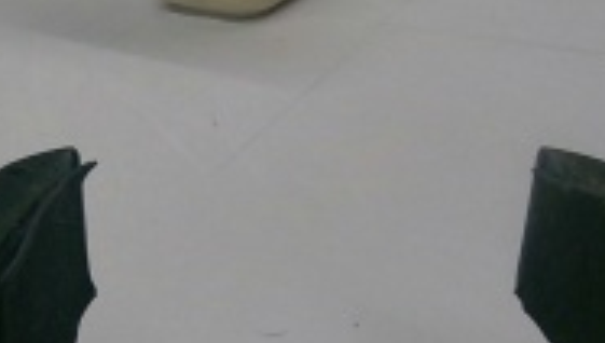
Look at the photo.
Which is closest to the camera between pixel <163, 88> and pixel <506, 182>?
pixel <506, 182>
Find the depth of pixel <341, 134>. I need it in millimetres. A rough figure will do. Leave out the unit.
260
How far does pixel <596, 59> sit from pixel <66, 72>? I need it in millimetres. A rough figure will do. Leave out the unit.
230
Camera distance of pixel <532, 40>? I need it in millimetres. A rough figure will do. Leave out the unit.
308
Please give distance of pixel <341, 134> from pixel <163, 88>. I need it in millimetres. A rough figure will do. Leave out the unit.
87
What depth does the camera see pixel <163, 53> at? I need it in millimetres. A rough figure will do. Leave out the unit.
331
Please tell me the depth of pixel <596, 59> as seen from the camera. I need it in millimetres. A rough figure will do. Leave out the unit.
289
